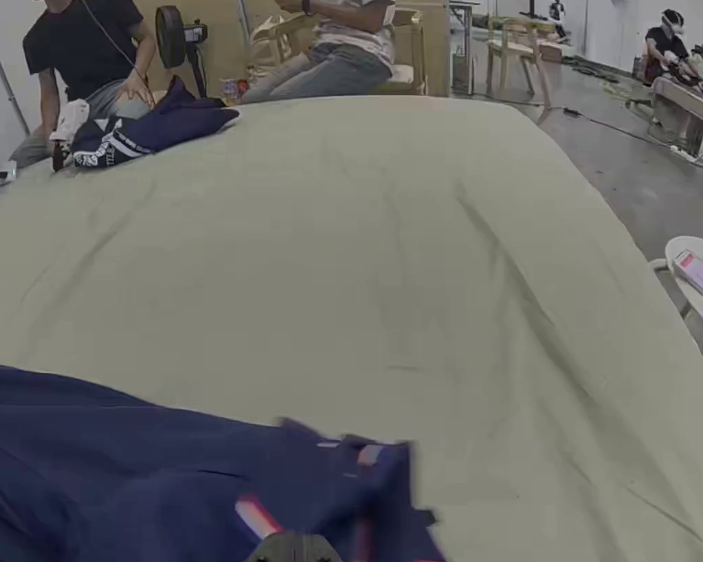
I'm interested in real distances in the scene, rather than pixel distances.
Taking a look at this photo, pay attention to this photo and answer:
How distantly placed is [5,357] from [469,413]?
51.9cm

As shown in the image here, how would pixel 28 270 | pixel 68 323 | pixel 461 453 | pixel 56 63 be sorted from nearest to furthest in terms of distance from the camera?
pixel 461 453 → pixel 68 323 → pixel 28 270 → pixel 56 63

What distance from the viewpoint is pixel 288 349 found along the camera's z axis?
33.4 centimetres

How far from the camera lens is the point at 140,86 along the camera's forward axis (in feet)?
4.27

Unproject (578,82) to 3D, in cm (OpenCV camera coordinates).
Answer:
(288.3, -263.7, 414.5)

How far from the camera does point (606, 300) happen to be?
37.7 centimetres

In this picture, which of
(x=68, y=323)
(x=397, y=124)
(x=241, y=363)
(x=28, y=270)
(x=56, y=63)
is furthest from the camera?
(x=56, y=63)

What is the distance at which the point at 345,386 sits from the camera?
30.2cm

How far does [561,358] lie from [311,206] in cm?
35.9

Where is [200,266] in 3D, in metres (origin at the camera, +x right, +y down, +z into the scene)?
(-0.175, -0.021, 0.439)

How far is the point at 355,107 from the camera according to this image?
940mm

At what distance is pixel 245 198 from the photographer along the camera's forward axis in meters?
0.56

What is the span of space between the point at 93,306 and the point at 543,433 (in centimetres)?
48.7

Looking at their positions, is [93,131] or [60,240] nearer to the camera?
[60,240]

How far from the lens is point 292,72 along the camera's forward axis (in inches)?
51.60

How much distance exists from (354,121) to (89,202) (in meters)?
0.58

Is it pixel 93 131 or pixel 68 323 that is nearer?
pixel 68 323

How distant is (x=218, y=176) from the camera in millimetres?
644

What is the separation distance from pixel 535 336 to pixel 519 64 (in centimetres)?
343.0

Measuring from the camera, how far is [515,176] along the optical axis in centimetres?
60.3

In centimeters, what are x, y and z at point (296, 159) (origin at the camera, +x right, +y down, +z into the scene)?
(-8.9, -21.4, 66.8)

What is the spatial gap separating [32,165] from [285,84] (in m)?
1.00

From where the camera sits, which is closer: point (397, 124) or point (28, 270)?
point (28, 270)
